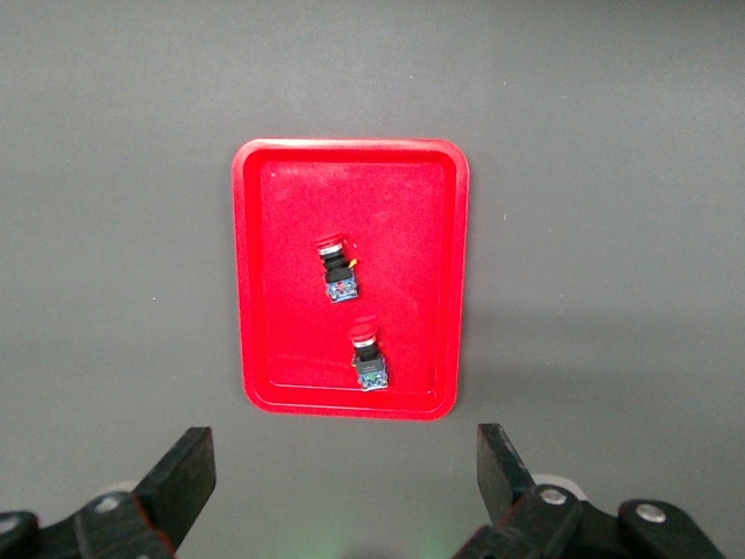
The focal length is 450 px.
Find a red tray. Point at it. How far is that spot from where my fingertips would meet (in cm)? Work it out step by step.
Where the fingertips would meet: pixel (347, 455), depth ≈ 16.4 cm
Red tray: pixel (279, 349), depth ≈ 57.9 cm
Forward = object depth - fingertip depth = 57.9 - 16.4 = 41.5 cm
Right of the fingertips ≈ -11.3 cm
Down from the fingertips ≈ 2.2 cm
Distance = √(forward² + right² + down²) = √(41.5² + (-11.3)² + 2.2²) = 43.1 cm
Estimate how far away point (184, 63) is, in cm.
51.2
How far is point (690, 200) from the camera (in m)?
0.50
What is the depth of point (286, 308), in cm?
56.6
